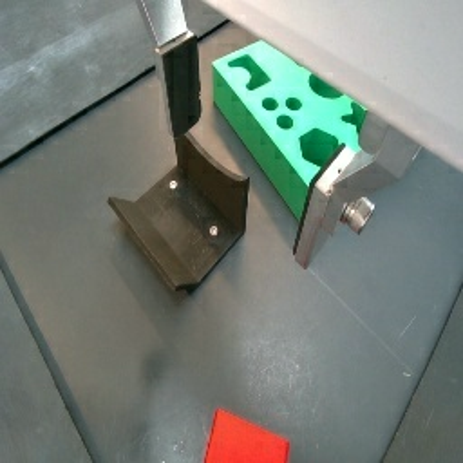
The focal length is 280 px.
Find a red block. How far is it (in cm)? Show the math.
Position in the image: (234, 440)
Edges: (210, 435), (275, 435)
Size in the image = 275 - 210 = 65 px
True size ≈ 5.3 cm
Distance = focal length × true size / size in the image = 280 × 5.3 / 65 = 22.8 cm
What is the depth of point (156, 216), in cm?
34.6
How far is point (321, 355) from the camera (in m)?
0.283
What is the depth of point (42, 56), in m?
0.404
